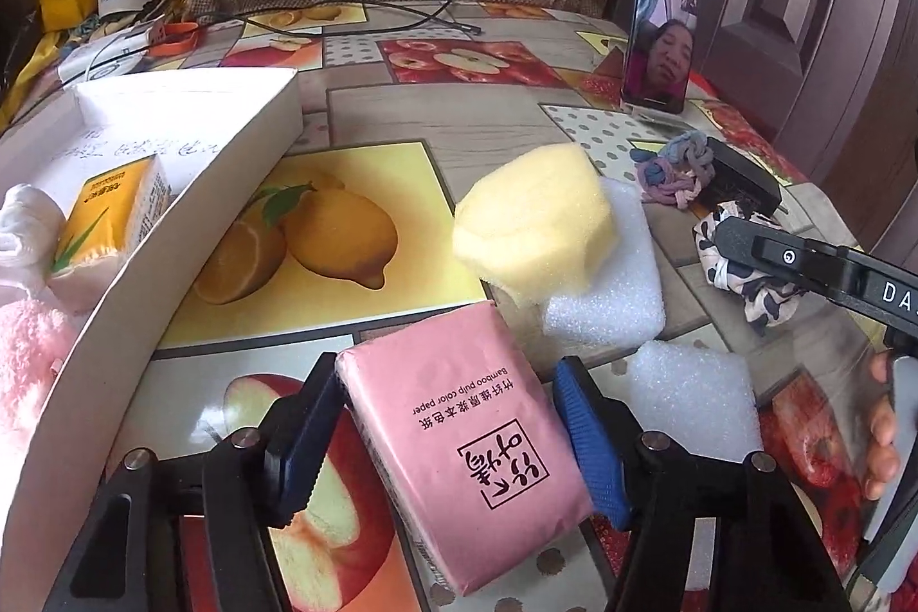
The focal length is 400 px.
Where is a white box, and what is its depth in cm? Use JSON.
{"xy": [220, 129], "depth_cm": 21.4}
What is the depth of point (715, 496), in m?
0.057
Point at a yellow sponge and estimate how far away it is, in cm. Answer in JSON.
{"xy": [534, 227], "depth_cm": 12.4}
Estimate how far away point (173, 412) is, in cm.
10.8
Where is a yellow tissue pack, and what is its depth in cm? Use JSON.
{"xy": [119, 204], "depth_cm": 12.4}
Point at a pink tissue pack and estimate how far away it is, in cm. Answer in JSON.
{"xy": [466, 440], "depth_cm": 9.0}
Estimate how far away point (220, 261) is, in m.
0.153
